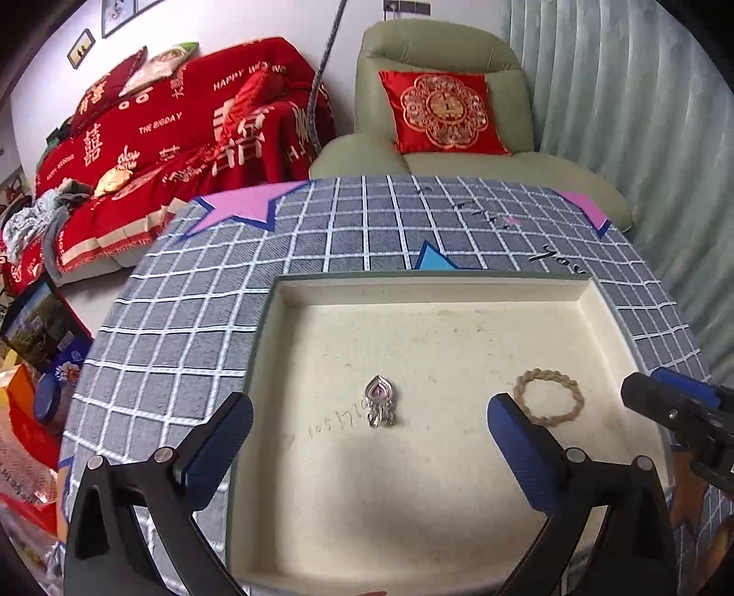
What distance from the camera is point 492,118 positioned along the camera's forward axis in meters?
0.789

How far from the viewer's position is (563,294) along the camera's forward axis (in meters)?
0.224

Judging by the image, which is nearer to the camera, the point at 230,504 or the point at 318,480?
the point at 230,504

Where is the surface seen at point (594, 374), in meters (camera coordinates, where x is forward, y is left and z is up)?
(0.181, -0.190, -0.051)

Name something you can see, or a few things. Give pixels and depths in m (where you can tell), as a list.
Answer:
- braided tan bracelet (548, 396)
- red-covered sofa (161, 137): 0.958 m
- grey checked tablecloth (183, 321): 0.227 m
- pink stone (379, 405): 0.168 m
- cream felt tray (431, 287): 0.220 m
- red cushion (441, 115): 0.757 m

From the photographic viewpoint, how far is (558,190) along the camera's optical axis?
1.366ft

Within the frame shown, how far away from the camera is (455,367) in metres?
0.192

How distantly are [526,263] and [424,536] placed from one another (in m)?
0.273

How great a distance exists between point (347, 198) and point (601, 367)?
0.355 meters

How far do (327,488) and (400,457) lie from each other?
47 mm

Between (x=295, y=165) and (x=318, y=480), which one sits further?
(x=295, y=165)

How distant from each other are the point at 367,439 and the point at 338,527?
0.192 feet

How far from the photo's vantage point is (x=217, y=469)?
2.82 inches

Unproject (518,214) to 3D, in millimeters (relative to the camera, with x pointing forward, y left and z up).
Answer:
(340, -206, 138)

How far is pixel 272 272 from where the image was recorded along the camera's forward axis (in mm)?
265

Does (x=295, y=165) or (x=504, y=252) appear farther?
(x=295, y=165)

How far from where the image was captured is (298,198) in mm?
366

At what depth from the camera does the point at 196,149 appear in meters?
0.964
